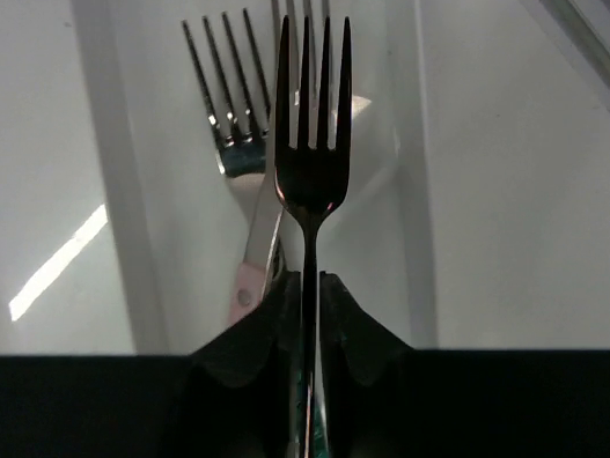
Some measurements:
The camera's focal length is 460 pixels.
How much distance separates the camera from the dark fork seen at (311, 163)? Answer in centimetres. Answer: Approximately 14 cm.
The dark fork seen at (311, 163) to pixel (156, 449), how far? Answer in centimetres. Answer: Approximately 11 cm.
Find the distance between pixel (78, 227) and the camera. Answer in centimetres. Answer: Approximately 17 cm.
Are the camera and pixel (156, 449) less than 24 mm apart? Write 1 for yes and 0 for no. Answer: 0
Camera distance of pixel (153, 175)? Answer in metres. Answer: Approximately 0.17 m.
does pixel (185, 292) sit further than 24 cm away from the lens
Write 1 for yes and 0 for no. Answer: 0
